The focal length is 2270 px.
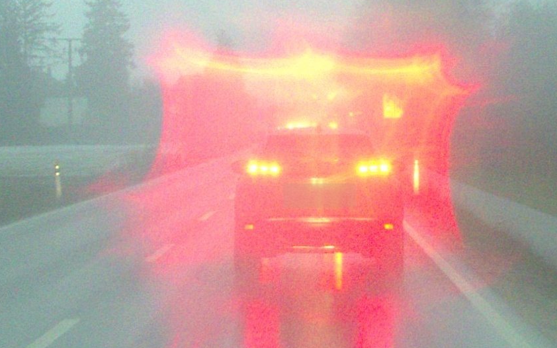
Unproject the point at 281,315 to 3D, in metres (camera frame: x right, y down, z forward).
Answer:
(0.03, 1.39, 22.33)

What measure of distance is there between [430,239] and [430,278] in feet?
1.24

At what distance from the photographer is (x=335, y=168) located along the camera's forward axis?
22.2 meters

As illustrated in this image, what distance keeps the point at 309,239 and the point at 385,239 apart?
74 cm

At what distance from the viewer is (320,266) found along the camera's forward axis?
22253 mm

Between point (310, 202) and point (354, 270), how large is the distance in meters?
0.83

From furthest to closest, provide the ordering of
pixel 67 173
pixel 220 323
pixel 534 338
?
pixel 67 173 > pixel 220 323 > pixel 534 338

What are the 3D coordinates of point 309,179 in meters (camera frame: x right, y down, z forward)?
(0.31, 0.05, 22.16)

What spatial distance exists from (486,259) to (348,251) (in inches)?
53.4

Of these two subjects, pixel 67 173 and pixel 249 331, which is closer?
pixel 249 331

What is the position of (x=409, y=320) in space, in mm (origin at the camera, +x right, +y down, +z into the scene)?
(1300, 1437, 22396)

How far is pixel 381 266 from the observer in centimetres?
2230

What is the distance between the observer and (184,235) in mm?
22238

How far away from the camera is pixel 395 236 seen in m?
22.2

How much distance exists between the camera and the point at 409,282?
22.2 meters

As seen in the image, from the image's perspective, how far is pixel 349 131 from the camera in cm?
2225

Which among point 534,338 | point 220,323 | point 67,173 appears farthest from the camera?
point 67,173

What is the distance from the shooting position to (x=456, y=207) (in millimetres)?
22191

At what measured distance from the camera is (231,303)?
22.2m

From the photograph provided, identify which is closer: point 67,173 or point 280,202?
point 280,202

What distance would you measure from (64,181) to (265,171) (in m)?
31.8

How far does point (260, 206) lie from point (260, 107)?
37.7 inches
